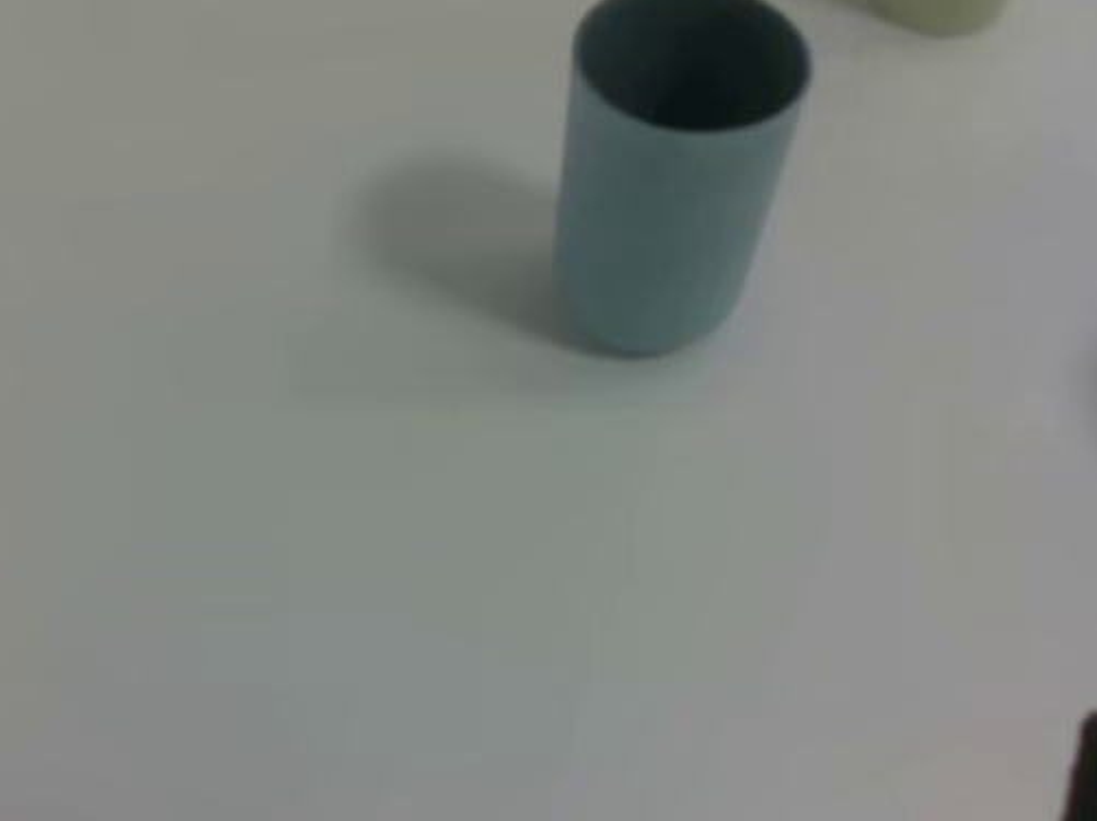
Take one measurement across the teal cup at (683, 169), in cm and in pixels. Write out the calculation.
Real span ~ 6.1 cm
Edge pixels: (563, 158), (777, 179)
Span in the image = sqrt((777 - 563)**2 + (179 - 158)**2) = 215 px
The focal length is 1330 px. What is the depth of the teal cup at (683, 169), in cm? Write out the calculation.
Depth = focal length * real span / span in the image = 1330 * 6.1 / 215 = 37.7 cm
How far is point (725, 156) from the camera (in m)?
0.359
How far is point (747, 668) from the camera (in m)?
0.352
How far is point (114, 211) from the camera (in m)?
0.469
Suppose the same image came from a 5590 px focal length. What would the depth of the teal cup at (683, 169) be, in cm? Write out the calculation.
Depth = focal length * real span / span in the image = 5590 * 6.1 / 215 = 158.6 cm
